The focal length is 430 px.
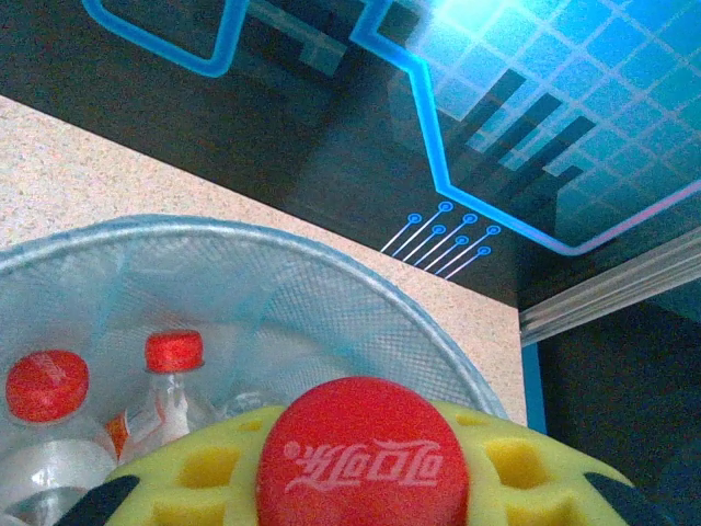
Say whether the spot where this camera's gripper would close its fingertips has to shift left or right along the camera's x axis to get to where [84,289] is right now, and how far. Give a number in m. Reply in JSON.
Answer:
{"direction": "left", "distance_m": 0.111}

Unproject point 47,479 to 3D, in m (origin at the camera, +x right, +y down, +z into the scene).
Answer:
(-0.146, 0.102, 0.204)

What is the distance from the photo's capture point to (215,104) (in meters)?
0.44

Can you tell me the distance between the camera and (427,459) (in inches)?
2.54

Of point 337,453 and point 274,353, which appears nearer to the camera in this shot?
point 337,453

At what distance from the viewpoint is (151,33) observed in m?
0.38

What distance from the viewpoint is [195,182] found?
520mm

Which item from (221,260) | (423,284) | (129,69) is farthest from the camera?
(423,284)

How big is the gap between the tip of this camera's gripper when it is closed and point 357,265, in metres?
0.12

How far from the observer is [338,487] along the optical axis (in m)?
0.06

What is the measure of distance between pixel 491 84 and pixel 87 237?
35.0 cm

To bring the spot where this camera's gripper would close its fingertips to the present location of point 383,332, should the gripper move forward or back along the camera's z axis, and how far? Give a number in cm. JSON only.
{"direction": "forward", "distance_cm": 13.0}

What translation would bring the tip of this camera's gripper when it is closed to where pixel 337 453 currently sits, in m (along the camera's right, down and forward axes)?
(-0.004, -0.006, -0.028)

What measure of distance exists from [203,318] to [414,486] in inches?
7.80

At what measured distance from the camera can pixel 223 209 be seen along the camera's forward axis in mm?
521

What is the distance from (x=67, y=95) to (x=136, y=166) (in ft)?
0.31

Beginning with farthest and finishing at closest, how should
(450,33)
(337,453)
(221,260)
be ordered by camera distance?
(450,33), (221,260), (337,453)

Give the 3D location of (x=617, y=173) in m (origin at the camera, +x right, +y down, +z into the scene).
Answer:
(0.273, -0.097, 0.438)

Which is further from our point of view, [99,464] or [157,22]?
[157,22]

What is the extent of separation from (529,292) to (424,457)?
0.62m

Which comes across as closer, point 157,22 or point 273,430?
point 273,430

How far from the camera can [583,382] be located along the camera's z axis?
57.9cm

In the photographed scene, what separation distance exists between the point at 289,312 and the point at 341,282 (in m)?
0.04

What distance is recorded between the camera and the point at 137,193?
0.48 m

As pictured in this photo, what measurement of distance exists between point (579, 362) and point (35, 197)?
690 mm

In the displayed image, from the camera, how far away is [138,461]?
0.07 metres

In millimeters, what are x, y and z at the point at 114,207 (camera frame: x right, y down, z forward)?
(-257, -64, 460)
